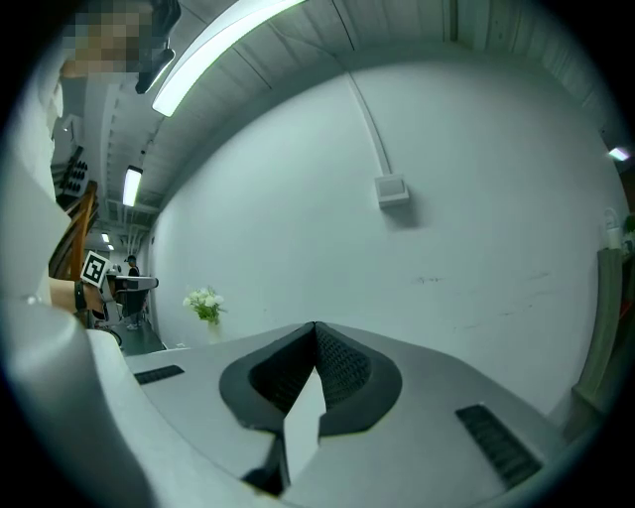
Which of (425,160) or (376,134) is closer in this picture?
(425,160)

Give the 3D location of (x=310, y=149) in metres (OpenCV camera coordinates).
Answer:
(-0.028, -0.446, 0.579)

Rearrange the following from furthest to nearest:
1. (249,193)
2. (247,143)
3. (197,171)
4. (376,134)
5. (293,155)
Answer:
(197,171) → (247,143) → (249,193) → (293,155) → (376,134)

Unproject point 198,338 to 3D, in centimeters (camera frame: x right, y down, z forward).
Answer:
(-86.4, 64.6, 83.3)

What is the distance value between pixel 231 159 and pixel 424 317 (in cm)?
130.7

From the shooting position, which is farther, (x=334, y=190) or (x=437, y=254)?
(x=334, y=190)

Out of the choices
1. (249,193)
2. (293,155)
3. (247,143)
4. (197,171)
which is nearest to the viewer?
(293,155)

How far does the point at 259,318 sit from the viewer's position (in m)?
0.59

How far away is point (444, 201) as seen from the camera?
0.36 m

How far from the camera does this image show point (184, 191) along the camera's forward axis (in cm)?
123.6

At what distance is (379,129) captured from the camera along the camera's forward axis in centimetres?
46.0

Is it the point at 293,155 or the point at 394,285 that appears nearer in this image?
the point at 394,285

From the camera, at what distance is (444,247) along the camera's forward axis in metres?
0.35

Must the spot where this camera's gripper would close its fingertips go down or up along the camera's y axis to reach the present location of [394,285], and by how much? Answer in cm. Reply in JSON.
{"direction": "down", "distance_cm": 4.7}

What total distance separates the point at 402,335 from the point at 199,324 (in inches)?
47.14

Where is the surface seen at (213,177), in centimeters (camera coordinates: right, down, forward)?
(-77.2, -55.8, 92.4)

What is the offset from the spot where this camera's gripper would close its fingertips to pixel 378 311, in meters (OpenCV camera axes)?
(0.193, 0.127, 0.304)

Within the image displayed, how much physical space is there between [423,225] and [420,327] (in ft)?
0.98

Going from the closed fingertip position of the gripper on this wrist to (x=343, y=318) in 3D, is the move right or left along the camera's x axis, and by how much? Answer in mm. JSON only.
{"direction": "right", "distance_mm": 95}

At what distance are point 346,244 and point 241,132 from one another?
114.0 centimetres

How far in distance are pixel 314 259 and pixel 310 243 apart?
60mm

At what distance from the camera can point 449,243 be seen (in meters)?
0.34

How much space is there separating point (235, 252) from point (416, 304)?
0.78 m

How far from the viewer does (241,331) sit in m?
0.63

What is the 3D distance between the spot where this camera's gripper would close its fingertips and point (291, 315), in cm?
47.2

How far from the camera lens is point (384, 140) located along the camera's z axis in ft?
1.48

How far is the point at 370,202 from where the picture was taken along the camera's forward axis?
45.5 centimetres
